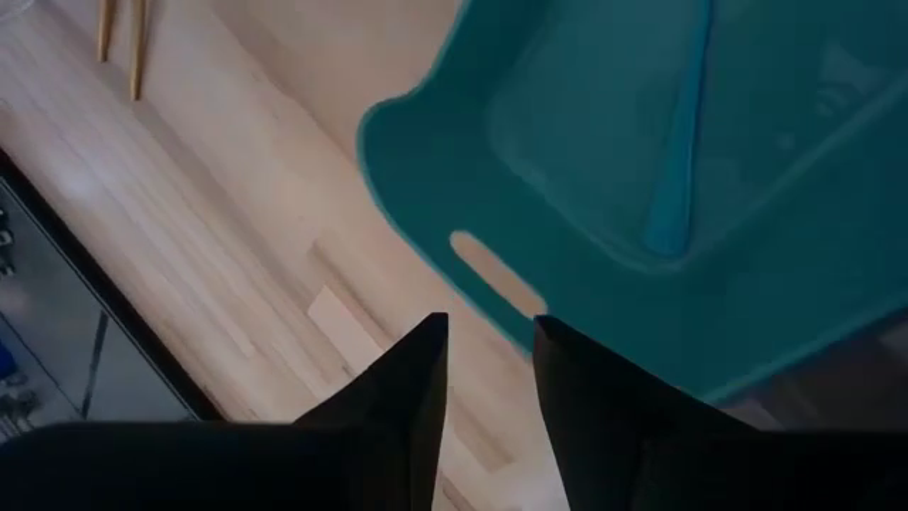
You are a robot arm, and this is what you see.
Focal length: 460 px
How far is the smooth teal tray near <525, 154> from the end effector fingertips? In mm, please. The gap is 130 millimetres.
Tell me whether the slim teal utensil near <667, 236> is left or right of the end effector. Right.
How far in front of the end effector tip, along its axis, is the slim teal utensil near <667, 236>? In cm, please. 9.4 centimetres from the fingertips.
